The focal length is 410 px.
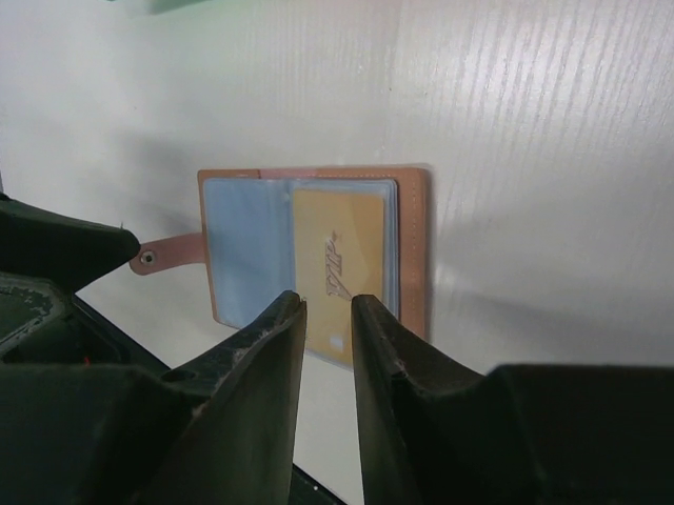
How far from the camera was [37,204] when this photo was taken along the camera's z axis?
0.47 metres

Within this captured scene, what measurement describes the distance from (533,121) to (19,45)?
0.50 meters

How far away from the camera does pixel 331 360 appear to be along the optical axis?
221 mm

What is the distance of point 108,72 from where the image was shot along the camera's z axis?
1.028 feet

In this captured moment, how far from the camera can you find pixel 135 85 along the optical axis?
0.964ft

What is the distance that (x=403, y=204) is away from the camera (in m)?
0.18

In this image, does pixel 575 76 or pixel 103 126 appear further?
pixel 103 126

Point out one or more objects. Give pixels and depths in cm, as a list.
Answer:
- card [342,247]: 19.9 cm

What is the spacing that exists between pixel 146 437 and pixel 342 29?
0.19 m

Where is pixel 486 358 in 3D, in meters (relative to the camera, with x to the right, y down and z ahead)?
(0.063, 0.045, 0.170)

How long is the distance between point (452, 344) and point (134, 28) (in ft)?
0.95

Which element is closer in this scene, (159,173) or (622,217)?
(622,217)

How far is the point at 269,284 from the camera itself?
239mm

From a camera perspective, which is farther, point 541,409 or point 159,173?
point 159,173

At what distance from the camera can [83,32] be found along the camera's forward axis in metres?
0.33

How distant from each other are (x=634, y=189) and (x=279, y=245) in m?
0.16

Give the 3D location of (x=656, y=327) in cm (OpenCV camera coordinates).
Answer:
(10.4, 2.5, 13.2)

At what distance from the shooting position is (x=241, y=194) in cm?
23.8
